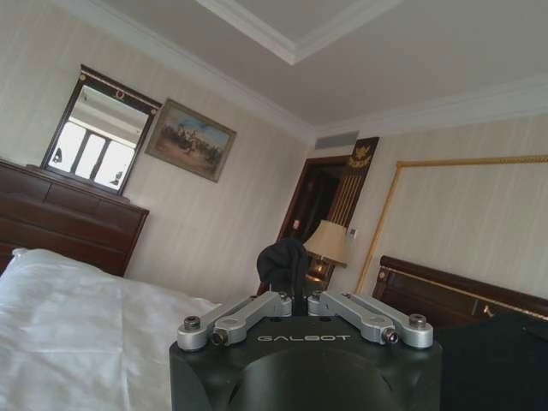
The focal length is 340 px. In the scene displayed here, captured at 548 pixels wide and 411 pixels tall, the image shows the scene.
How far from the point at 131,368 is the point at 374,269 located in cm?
220.6

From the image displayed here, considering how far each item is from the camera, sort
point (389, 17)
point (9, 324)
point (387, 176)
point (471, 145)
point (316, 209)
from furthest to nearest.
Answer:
point (316, 209) → point (387, 176) → point (471, 145) → point (389, 17) → point (9, 324)

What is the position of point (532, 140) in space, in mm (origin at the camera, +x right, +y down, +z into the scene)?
(1534, -419, 2008)

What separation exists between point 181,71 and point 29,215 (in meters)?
1.94

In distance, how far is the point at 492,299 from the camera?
5.988ft

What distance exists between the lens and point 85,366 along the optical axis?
70.6 centimetres

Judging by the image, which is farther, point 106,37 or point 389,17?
point 106,37

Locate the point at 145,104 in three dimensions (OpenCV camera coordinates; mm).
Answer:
(-1260, -1027, 3238)

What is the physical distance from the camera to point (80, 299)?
104.4 cm

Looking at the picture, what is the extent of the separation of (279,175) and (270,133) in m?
0.52

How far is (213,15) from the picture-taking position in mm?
2630

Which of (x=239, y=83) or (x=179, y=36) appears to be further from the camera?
(x=239, y=83)

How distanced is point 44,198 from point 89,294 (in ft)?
6.30

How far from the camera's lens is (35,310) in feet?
2.92

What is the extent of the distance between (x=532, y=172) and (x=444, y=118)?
0.85 meters

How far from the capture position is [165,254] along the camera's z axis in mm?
3534

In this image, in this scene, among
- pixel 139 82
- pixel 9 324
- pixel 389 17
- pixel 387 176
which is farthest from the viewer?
pixel 139 82

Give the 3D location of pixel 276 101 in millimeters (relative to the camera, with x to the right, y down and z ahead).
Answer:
(12, -1235, 3819)

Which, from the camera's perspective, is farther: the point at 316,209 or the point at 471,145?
the point at 316,209

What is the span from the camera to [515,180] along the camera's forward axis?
200.0cm

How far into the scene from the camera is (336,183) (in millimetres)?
3986

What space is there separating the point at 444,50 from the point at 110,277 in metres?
2.31

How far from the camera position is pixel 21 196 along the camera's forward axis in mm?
2523
